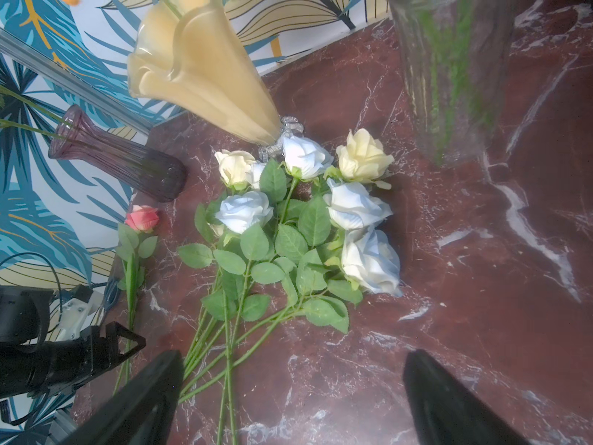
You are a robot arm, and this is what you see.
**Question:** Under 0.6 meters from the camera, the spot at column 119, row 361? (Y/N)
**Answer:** Y.

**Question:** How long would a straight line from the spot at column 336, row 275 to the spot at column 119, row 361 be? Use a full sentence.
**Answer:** Taking depth into account, the spot at column 336, row 275 and the spot at column 119, row 361 are 37.2 centimeters apart.

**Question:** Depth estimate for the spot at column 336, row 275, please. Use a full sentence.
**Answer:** Relative to the camera, the spot at column 336, row 275 sits at a depth of 29.8 centimeters.

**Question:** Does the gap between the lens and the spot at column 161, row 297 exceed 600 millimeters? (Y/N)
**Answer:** N.

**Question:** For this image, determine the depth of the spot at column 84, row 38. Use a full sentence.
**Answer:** Measured from the camera, the spot at column 84, row 38 is 52.5 centimeters away.

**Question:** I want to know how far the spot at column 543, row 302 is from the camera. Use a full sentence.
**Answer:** The spot at column 543, row 302 is at a depth of 22.9 centimeters.

